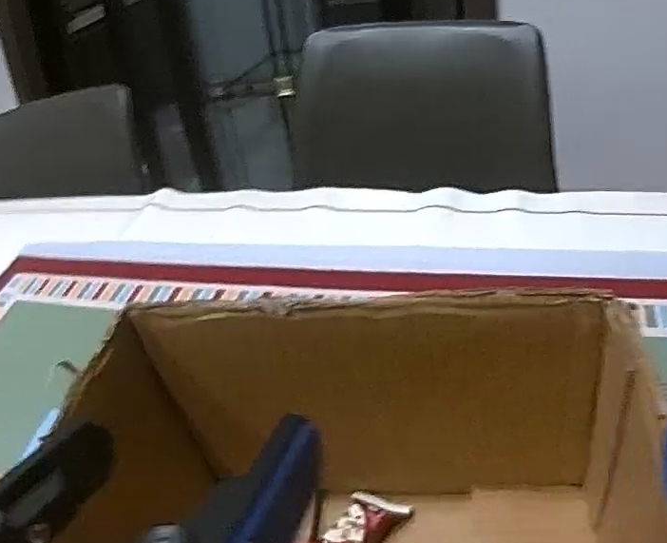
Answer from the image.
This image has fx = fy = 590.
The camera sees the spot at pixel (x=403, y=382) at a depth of 26.8 cm.
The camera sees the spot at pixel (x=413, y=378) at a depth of 26.5 cm.
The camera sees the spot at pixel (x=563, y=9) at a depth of 105.9 cm.
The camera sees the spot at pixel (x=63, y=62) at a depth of 186.0 cm.
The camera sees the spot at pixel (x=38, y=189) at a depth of 86.7 cm.
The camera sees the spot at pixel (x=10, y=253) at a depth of 70.4 cm.
